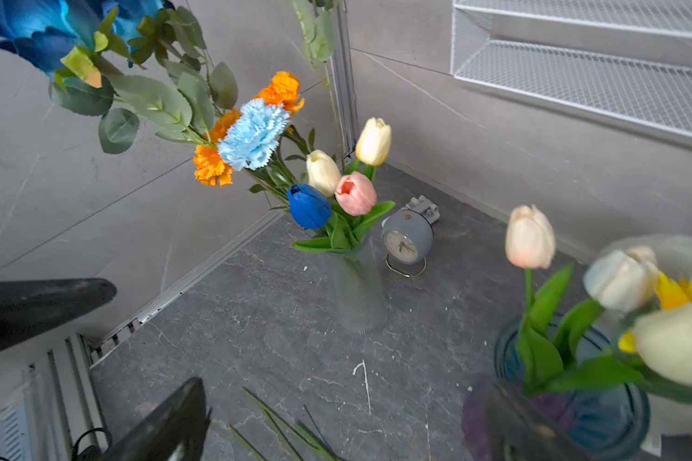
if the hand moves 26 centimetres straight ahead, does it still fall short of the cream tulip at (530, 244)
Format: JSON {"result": false}
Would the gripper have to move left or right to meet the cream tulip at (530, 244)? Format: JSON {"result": "right"}
